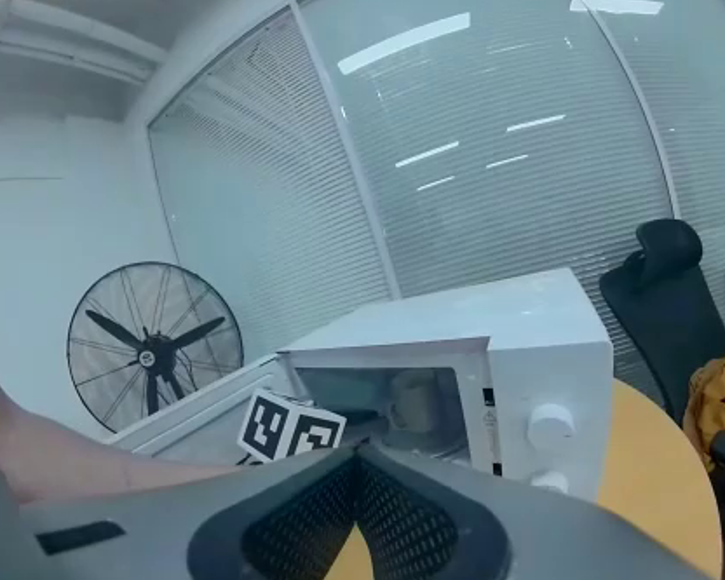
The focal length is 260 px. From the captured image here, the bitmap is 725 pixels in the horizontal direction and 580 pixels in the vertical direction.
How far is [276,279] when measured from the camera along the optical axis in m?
1.093

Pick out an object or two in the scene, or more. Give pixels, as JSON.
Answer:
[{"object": "cup", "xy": [412, 397]}]

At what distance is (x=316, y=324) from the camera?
1071 millimetres

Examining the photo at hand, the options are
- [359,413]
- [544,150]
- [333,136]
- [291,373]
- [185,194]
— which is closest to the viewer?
[359,413]

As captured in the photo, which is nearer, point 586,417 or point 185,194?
point 586,417

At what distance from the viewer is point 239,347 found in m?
1.023

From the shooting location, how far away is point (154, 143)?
47.93 inches

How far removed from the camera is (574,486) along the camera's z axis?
16.5 centimetres

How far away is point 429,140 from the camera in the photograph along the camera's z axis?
827mm

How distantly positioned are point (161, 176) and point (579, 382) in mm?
1826

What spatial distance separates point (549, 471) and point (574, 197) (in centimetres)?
87.5

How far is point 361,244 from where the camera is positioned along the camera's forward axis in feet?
3.152

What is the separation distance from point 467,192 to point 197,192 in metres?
1.213

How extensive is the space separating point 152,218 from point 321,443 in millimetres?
1612

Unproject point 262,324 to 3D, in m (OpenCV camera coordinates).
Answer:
(-0.460, 0.155, 1.156)

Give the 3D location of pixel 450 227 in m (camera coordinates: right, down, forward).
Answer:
(0.291, -0.211, 0.853)

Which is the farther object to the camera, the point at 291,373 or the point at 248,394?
the point at 291,373

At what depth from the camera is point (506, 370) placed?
0.194 metres
